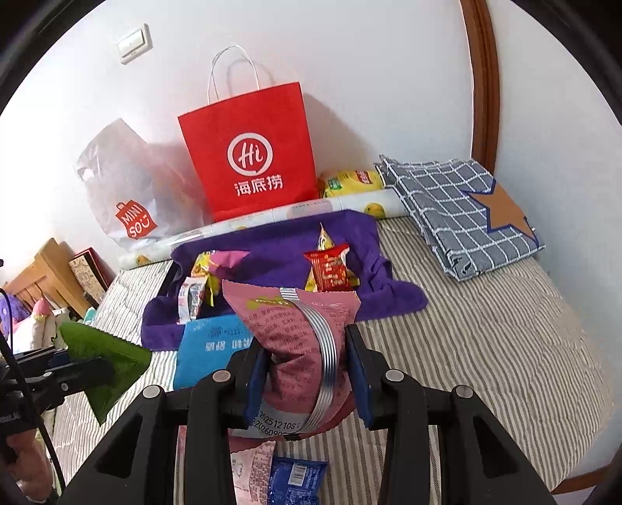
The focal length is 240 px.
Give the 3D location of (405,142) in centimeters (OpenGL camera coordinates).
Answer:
(23.8, 31.0, -48.8)

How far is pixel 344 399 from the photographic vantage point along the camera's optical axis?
9.9 cm

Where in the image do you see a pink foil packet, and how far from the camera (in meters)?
(296,334), 0.096 meters

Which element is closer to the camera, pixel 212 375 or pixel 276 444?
pixel 212 375

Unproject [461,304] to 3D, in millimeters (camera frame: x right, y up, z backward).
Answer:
(203, -45, -268)

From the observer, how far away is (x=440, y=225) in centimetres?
31.9

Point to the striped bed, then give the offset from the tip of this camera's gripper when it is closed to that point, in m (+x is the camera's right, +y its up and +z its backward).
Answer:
(486, 330), offset (0.221, -0.039, -0.101)

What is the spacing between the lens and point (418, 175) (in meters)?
0.439

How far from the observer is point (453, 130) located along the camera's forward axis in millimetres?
454

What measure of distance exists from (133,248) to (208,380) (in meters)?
0.530

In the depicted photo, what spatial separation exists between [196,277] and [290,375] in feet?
0.911

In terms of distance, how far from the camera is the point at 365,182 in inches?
19.01

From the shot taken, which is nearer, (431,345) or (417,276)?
(431,345)

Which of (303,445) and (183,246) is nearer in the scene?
(303,445)

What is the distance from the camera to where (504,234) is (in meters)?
0.313

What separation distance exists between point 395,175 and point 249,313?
396 mm

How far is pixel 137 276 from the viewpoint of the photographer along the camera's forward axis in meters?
0.440

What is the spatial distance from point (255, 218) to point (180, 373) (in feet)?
0.996

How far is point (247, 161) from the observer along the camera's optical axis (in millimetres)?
402
